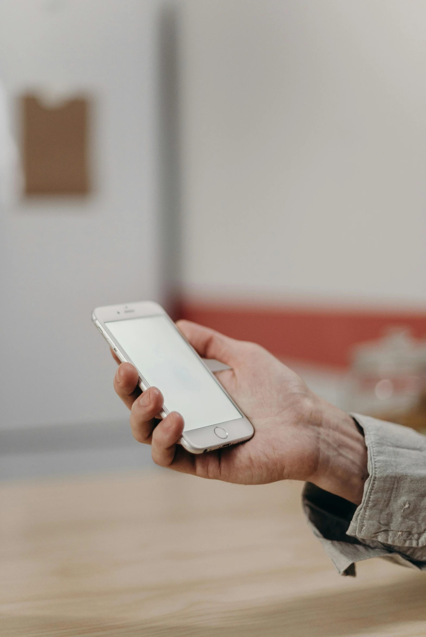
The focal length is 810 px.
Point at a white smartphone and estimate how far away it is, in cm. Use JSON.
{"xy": [173, 374], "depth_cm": 55.3}
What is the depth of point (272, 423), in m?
0.531
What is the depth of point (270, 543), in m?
0.585
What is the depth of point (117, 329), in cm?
57.0
